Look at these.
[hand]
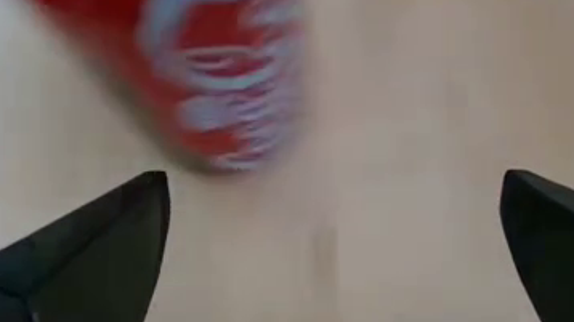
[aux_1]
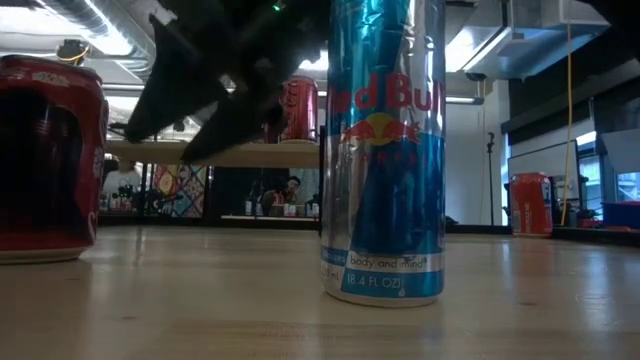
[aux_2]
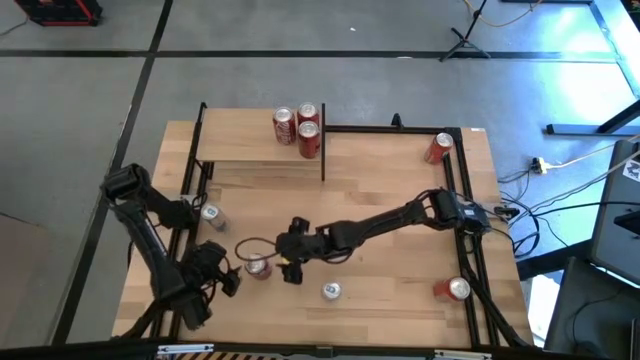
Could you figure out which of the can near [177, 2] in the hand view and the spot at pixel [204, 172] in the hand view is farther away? the spot at pixel [204, 172] in the hand view
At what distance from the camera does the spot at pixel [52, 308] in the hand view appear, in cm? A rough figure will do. 6 centimeters
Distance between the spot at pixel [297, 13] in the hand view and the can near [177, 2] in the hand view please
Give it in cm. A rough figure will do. 12 centimeters
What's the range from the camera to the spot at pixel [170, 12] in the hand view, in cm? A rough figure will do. 10 centimeters
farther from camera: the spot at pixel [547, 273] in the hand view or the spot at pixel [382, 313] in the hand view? the spot at pixel [382, 313] in the hand view
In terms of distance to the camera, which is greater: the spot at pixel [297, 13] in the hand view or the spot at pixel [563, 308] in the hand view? the spot at pixel [297, 13] in the hand view
